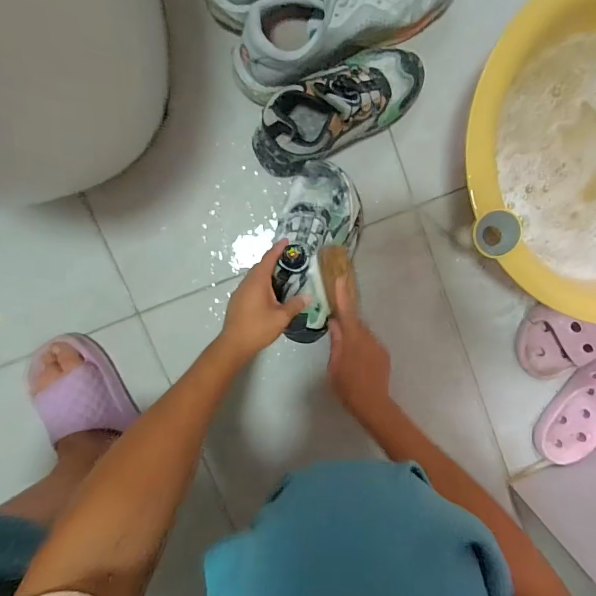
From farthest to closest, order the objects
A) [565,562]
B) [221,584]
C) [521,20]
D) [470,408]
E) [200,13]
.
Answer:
[470,408] > [200,13] > [565,562] > [521,20] > [221,584]

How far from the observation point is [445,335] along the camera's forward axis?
0.544 m

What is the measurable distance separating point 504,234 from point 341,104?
21.5 cm

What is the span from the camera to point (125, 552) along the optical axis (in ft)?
0.848

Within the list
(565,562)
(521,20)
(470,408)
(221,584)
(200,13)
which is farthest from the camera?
(470,408)

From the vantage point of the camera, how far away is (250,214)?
21.20 inches

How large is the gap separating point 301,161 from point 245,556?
1.368 ft

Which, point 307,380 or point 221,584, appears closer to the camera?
point 221,584

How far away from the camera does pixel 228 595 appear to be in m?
0.215

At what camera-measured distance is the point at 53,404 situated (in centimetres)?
49.4

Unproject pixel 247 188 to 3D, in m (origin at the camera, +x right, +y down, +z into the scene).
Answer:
(-0.065, -0.145, 0.539)

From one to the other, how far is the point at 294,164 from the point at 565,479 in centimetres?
57.3

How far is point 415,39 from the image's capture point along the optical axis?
502 millimetres

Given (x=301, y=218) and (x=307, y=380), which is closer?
(x=301, y=218)

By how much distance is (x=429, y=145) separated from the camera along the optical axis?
20.33 inches

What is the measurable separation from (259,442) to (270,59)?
1.541 feet

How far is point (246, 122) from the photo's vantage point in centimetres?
52.6

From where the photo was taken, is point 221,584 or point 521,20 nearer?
point 221,584

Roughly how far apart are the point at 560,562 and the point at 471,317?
294 millimetres

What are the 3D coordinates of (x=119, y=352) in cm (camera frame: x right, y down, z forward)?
(-23.8, 7.3, 55.8)

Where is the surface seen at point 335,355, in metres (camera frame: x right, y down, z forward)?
(0.045, 0.068, 0.475)

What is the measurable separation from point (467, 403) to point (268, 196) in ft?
1.310

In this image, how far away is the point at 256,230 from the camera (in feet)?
1.776
